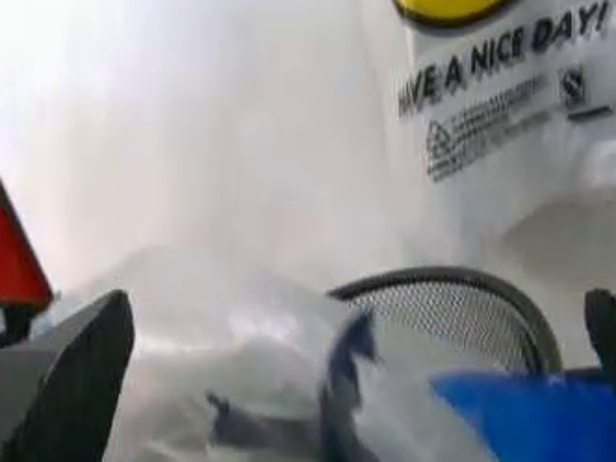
Is the point at (385, 45) less than 0.3 metres away from where the picture was taken?
Answer:
no
Which one is more distant from the lens: the point at (301, 249) or the point at (509, 73)?
Answer:
the point at (301, 249)
Work out how far the point at (425, 34) is from the camera's viewpoint. Give it in metres.
Answer:
~0.458 metres
